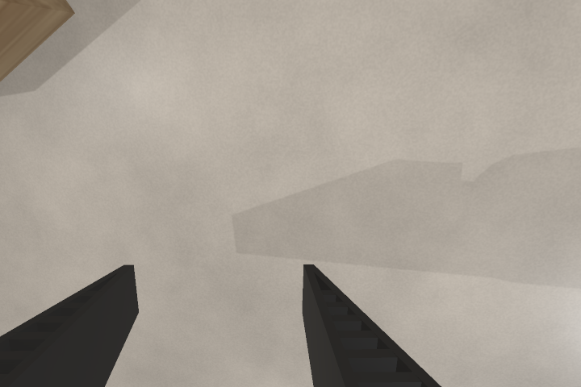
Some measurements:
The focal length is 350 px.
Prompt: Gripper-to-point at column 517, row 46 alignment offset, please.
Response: right by 8.2 cm and up by 6.8 cm

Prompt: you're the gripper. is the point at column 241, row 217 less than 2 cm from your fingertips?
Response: no

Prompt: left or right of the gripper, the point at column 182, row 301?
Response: left

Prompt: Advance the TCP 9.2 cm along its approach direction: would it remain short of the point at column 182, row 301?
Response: no

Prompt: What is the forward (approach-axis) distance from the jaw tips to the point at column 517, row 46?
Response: 1.0 cm

